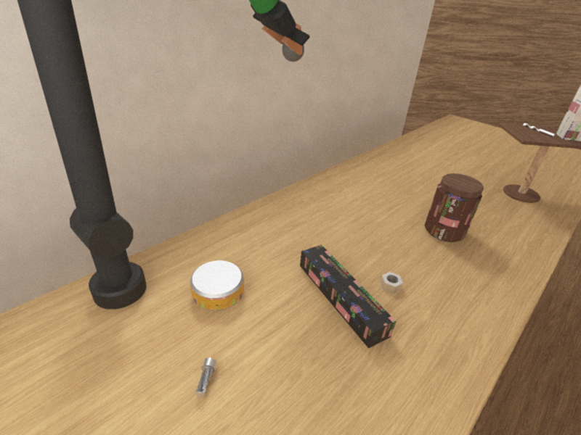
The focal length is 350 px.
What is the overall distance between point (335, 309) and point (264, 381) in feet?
0.543

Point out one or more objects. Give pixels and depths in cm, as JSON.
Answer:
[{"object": "bolt", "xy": [205, 375], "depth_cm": 44.4}, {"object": "nut", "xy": [393, 284], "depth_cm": 59.7}, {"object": "jar", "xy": [454, 207], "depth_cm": 68.7}, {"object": "box", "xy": [347, 296], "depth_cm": 54.0}]

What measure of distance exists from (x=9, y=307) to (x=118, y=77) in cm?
52.0

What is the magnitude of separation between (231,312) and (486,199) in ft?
2.361

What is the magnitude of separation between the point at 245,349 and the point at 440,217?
0.467 m

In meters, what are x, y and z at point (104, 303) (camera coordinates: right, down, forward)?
(-0.281, 0.130, 0.528)

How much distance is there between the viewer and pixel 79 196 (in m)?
0.444

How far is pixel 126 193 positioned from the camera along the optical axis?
79.9 centimetres

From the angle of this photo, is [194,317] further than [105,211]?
Yes

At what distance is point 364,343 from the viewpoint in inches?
20.19

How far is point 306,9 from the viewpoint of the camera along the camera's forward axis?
3.103ft

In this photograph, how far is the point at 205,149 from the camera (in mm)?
904

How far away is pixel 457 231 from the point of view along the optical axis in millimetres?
714

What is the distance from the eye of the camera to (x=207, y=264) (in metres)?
0.585

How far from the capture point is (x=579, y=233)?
2088 millimetres

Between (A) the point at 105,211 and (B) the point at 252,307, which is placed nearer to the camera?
(A) the point at 105,211

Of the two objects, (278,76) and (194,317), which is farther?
(278,76)

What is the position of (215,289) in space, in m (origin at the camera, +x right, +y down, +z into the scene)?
(-0.116, 0.111, 0.539)
